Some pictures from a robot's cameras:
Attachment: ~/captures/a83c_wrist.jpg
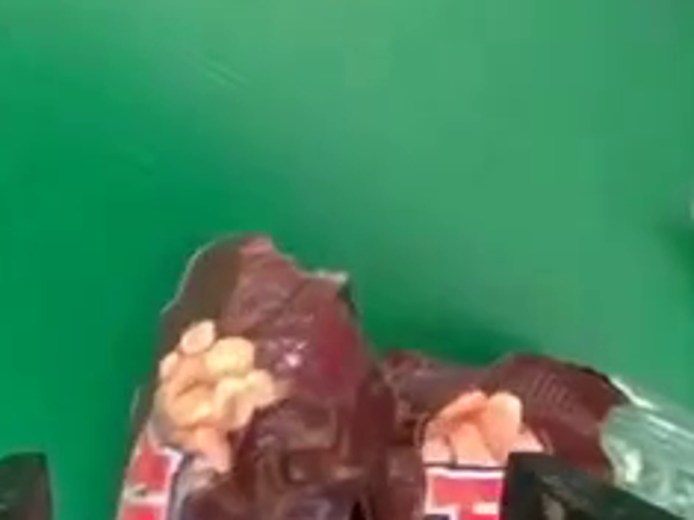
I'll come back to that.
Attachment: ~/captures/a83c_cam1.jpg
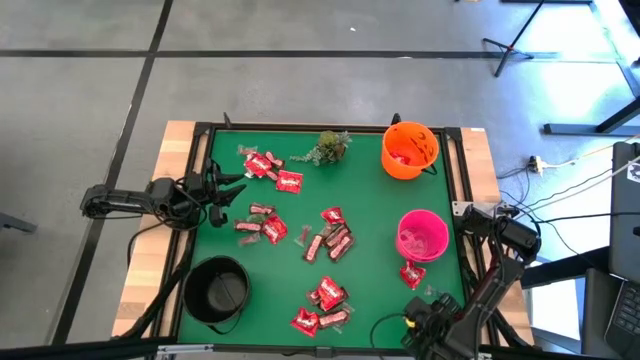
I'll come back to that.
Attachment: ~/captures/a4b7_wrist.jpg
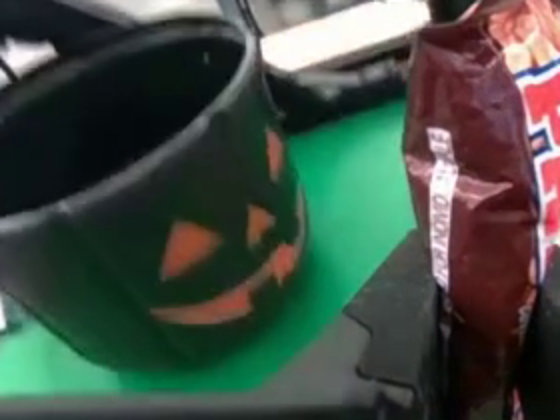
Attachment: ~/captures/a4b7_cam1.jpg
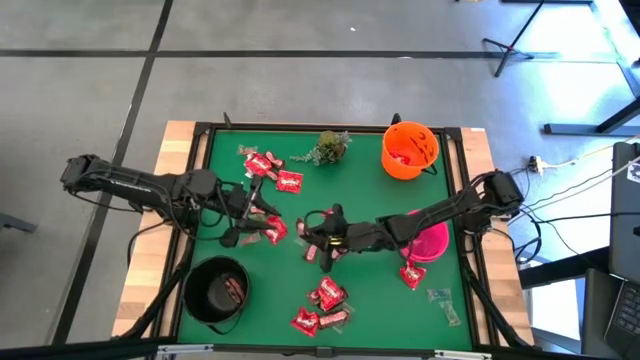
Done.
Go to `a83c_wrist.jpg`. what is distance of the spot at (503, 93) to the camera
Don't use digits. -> Fifteen centimetres
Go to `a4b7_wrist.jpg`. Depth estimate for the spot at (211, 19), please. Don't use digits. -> Thirty-seven centimetres
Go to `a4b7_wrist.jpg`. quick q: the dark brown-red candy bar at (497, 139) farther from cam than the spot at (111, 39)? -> Nope
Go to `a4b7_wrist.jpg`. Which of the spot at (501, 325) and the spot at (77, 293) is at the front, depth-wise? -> The spot at (501, 325)
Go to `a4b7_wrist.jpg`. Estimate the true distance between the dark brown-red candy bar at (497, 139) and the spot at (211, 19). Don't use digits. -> Thirty-two centimetres
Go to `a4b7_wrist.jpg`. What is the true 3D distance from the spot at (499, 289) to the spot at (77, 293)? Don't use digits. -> Twenty-four centimetres
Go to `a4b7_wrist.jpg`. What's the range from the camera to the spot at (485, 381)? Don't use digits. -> Nine centimetres
